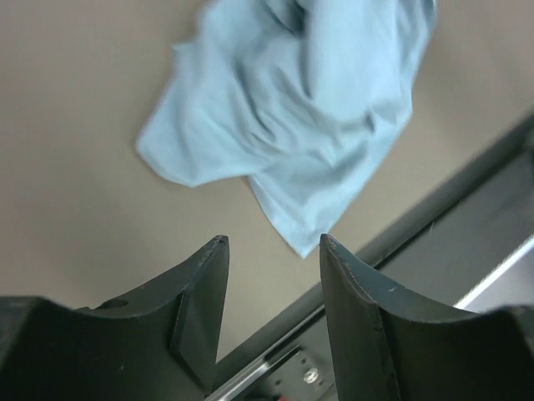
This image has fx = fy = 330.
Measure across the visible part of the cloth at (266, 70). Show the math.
Actual size ~ 25.6 cm
Opposite edges: (197, 31), (393, 143)
Apparent size = sqrt((393 - 197)**2 + (143 - 31)**2) = 226 px
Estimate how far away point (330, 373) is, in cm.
41.4
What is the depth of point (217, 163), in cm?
33.2
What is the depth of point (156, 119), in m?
0.321
